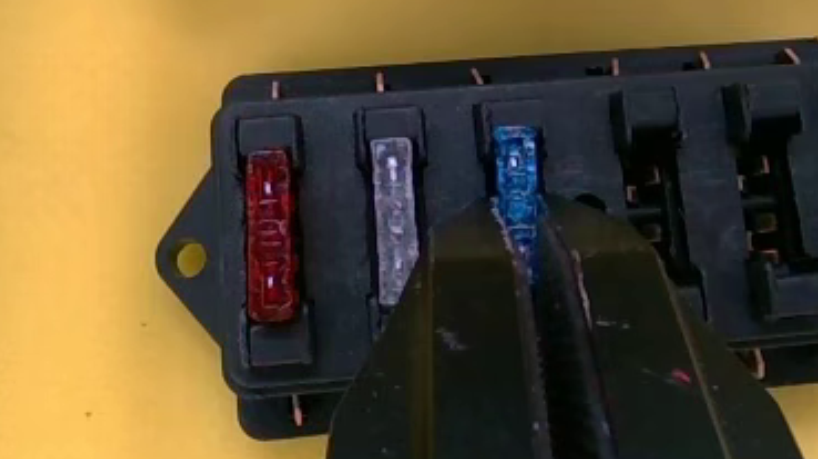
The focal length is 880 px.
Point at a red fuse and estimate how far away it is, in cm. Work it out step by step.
Pixel: (267, 167)
Edge pixels: (269, 151), (273, 322)
Apparent size = sqrt((273 - 269)**2 + (322 - 151)**2) = 171 px
Real size ~ 2.2 cm
Depth = focal length * real size / apparent size = 880 * 2.2 / 171 = 11.3 cm
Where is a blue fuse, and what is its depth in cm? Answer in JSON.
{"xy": [517, 143], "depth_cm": 11.2}
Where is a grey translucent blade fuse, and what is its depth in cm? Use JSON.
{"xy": [393, 194], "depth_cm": 11.2}
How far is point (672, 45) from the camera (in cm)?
14.7
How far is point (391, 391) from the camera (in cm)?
6.7
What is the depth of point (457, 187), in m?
0.115
